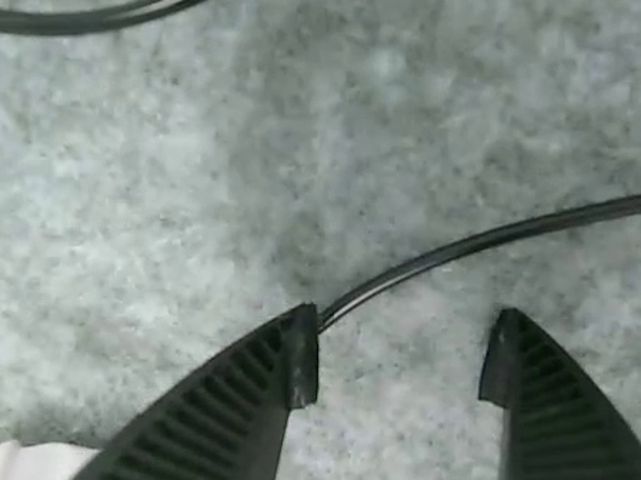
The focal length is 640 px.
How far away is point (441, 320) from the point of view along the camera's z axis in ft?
0.41

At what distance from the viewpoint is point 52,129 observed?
0.14 m

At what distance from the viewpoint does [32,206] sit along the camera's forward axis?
5.54 inches

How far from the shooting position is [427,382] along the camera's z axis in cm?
13.0

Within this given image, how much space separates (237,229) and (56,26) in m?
0.05

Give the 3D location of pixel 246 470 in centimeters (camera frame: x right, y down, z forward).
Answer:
(-1.0, 3.2, 9.1)

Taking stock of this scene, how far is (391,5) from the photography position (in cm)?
11.2

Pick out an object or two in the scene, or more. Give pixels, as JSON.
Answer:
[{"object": "cable", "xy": [543, 226]}]

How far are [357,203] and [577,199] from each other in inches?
1.60

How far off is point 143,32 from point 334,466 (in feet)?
0.32

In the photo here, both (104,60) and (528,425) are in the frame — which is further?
(104,60)

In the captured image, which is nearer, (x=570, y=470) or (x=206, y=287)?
(x=570, y=470)

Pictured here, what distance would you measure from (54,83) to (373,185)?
66 millimetres

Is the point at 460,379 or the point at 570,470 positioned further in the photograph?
the point at 460,379

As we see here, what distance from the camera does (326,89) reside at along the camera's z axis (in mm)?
119

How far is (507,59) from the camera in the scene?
11.0 centimetres

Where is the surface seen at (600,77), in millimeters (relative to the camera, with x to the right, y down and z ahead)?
(48, -28, 107)

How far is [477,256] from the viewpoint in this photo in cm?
12.1
